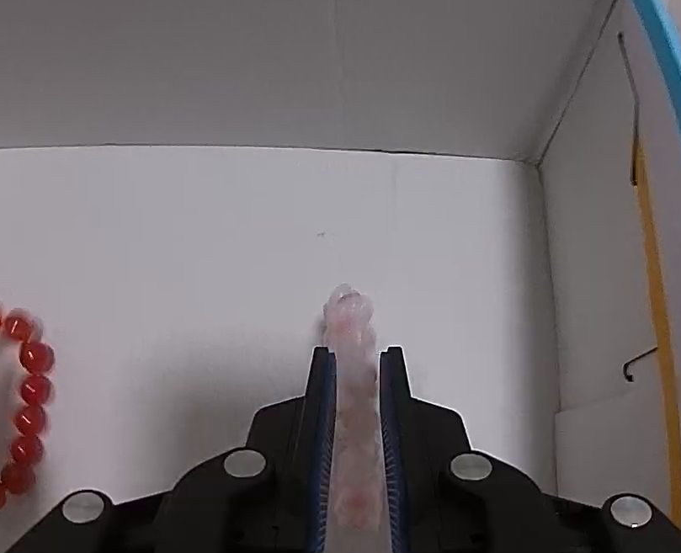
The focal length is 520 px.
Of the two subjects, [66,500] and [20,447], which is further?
[20,447]

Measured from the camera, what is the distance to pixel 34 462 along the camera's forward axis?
179mm

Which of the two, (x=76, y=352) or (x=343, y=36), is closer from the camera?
(x=343, y=36)

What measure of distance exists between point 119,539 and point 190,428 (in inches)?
4.85

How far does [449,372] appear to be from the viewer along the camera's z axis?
194 mm

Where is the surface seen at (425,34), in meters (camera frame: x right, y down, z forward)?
(0.029, -0.083, 0.164)

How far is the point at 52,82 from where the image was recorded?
19.2 centimetres

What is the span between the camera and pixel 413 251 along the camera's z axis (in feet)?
0.697

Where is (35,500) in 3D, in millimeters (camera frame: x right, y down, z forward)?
(-129, 97, 178)

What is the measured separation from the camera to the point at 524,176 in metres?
0.223

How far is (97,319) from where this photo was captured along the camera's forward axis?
206mm

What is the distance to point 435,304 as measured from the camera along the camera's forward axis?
0.668 feet

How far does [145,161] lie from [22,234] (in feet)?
0.242

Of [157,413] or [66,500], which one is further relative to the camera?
[157,413]

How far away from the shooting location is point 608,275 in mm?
148

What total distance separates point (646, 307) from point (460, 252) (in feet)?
0.317

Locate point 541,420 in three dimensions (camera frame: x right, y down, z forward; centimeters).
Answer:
(7.6, 5.6, 18.4)

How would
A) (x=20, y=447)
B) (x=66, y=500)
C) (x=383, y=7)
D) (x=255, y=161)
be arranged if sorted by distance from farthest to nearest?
(x=255, y=161)
(x=20, y=447)
(x=383, y=7)
(x=66, y=500)

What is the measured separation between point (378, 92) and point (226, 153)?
79mm

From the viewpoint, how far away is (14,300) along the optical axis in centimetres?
21.0

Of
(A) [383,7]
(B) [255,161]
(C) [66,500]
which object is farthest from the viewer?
(B) [255,161]

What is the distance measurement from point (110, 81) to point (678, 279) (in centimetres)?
21.4

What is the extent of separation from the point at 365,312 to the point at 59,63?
165 millimetres
